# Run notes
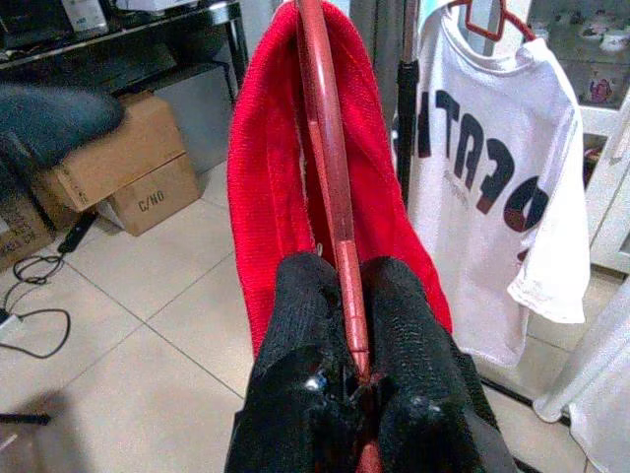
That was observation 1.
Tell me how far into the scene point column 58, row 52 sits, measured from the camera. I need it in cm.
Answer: Depth: 117.0 centimeters.
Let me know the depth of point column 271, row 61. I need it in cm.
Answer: 11.6 centimeters from the camera.
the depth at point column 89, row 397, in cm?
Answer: That's 99.8 centimeters.
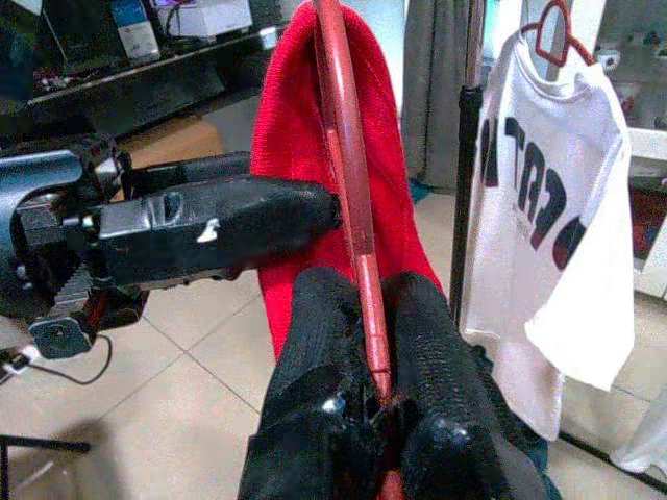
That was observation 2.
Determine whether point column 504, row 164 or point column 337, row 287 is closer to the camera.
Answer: Closer: point column 337, row 287
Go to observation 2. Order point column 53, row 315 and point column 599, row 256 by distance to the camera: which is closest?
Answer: Closer: point column 53, row 315
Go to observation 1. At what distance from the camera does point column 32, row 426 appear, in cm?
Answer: Around 95.8 centimeters.
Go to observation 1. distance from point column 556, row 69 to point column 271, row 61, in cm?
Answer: They're about 37.2 centimeters apart.
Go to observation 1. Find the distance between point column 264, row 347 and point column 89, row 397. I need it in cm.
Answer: roughly 116.0 centimeters
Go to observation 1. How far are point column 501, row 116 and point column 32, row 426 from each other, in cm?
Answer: They're about 119.6 centimeters apart.
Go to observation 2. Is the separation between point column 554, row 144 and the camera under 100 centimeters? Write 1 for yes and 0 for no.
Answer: 1
